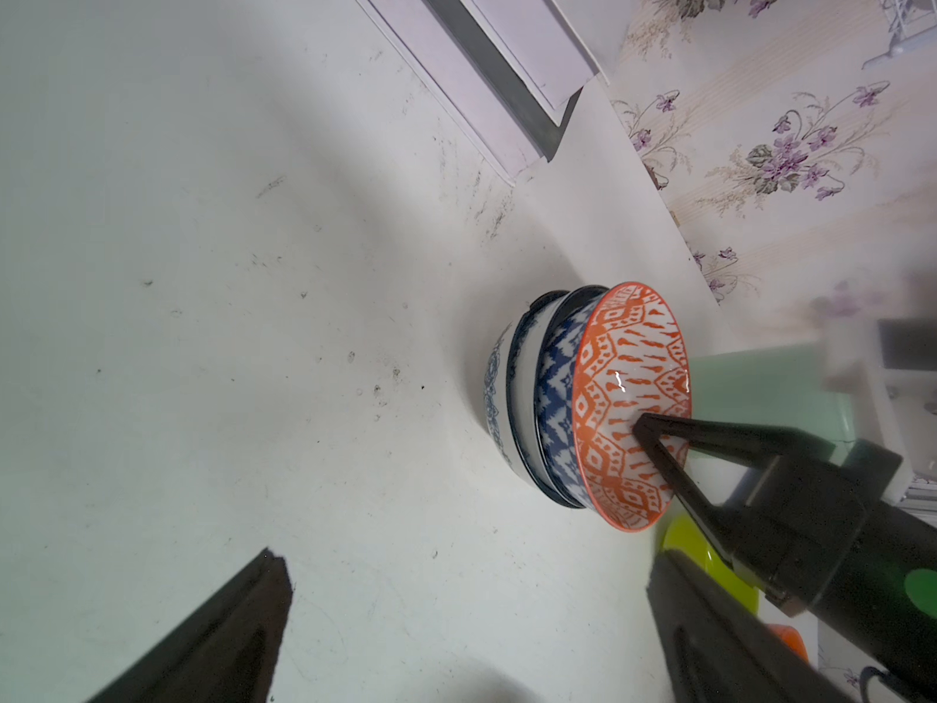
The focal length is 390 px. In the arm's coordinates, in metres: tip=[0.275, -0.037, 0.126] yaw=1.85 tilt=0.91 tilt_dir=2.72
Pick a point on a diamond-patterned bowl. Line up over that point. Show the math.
Diamond-patterned bowl: pixel (629, 359)
Going straight down, the gripper lands at: (309, 498)
Error right in the image ≈ 0.164 m
Error up in the image ≈ 0.068 m
Image right, in the arm's axes = (cos(yaw), sin(yaw)) = (cos(1.85), sin(1.85)) = (-0.276, 0.961)
Image up, in the arm's axes = (-sin(yaw), cos(yaw)) = (-0.961, -0.276)
Move = error right · image right + error up · image up = 0.164 · (-0.276, 0.961) + 0.068 · (-0.961, -0.276) = (-0.111, 0.139) m
New position = tip + move = (0.275, -0.037) + (-0.111, 0.139) = (0.164, 0.102) m
Length of the move = √((-0.111)² + 0.139²) = 0.178 m
Already lined up (within 0.02 m)? 0.178 ≥ 0.02, so no
